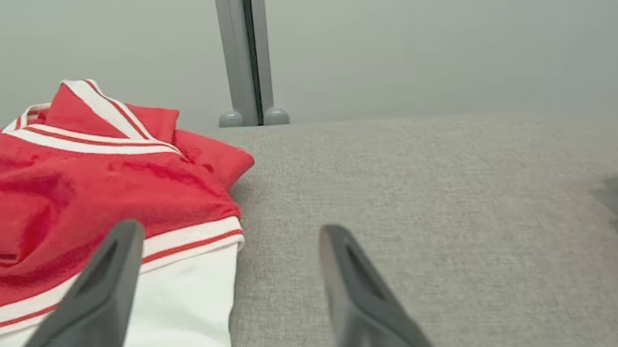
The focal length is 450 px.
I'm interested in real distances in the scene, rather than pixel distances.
Calculate the distance from the point at (x=437, y=320) to the point at (x=105, y=315).
174 millimetres
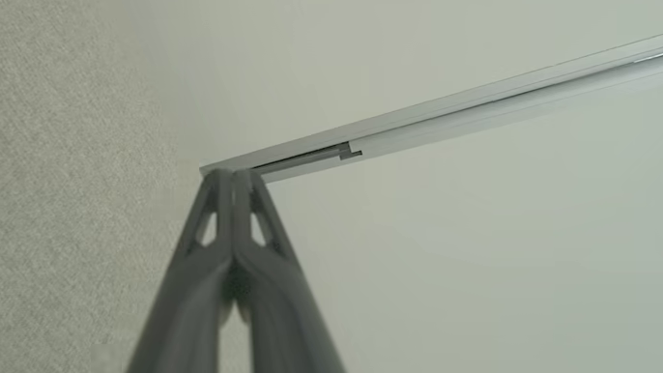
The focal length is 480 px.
Calculate the distance from the point at (x=467, y=40) to the point at (x=182, y=197).
487 millimetres
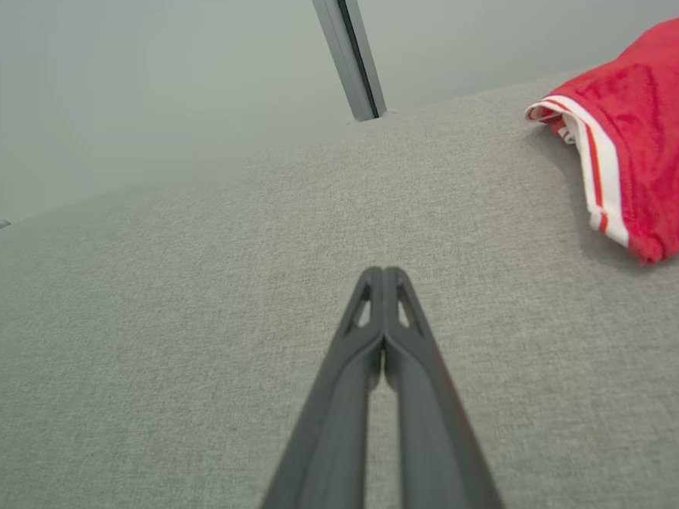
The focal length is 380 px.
Calculate the distance from the point at (x=39, y=193) to the point at (x=614, y=110).
1145 millimetres
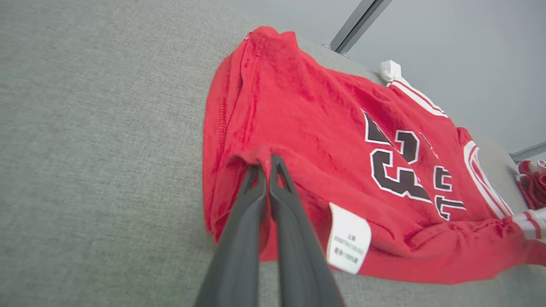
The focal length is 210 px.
Calculate the distance from the point at (x=434, y=128) to the point at (x=42, y=82).
425 millimetres
